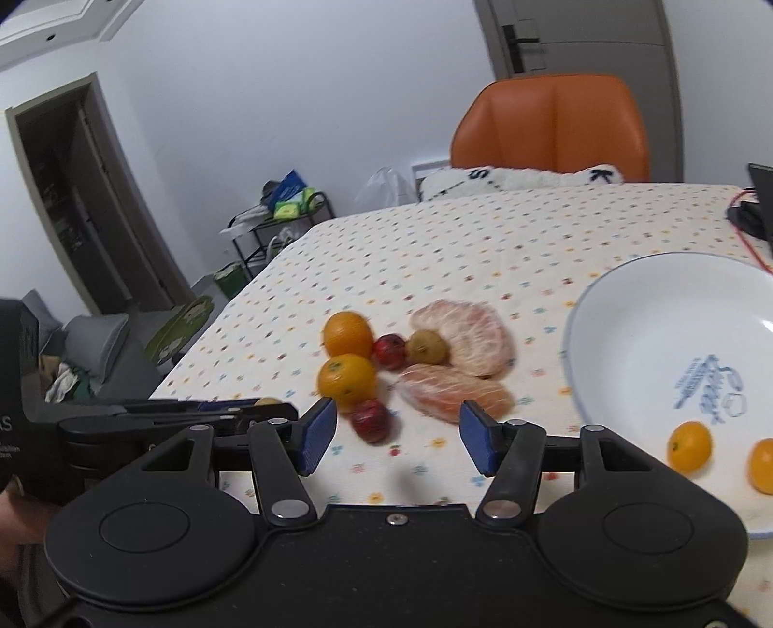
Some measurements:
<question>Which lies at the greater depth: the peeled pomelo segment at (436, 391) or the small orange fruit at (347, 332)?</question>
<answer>I think the small orange fruit.</answer>
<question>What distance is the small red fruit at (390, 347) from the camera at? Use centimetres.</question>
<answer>Its depth is about 24.6 cm.</answer>
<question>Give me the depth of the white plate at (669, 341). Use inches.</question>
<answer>Around 7.3 in.</answer>
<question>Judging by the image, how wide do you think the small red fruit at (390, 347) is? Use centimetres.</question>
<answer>Probably around 2.2 cm.</answer>
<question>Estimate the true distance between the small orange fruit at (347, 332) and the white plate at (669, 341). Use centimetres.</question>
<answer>~22.2 cm</answer>
